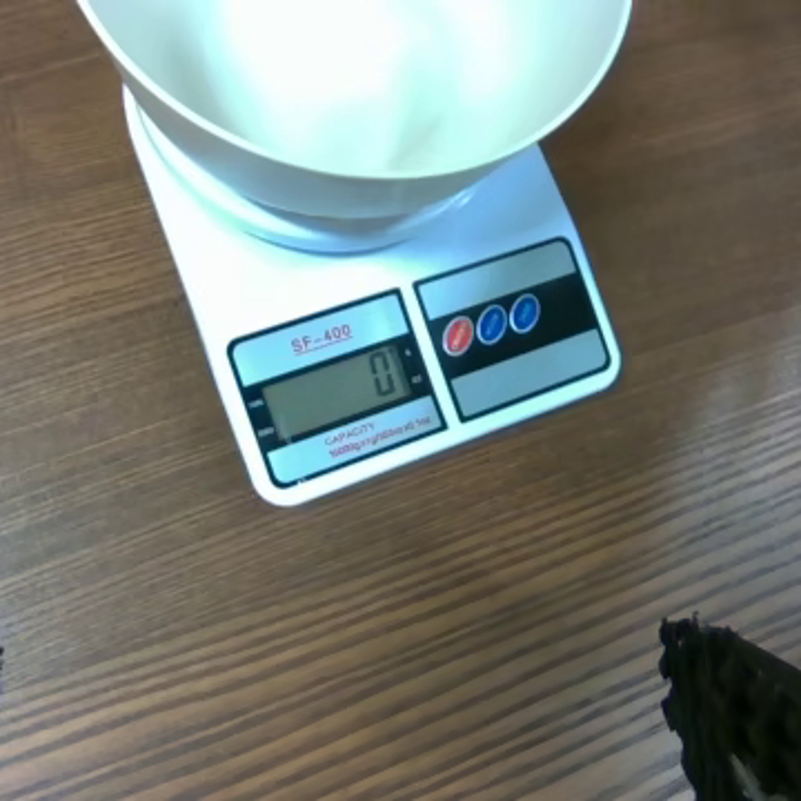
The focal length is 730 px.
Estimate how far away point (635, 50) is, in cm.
33.4
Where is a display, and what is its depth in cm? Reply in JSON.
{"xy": [339, 390], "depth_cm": 26.0}
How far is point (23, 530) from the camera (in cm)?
25.3
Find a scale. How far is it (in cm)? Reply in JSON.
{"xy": [408, 332], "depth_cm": 26.7}
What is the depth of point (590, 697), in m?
0.273
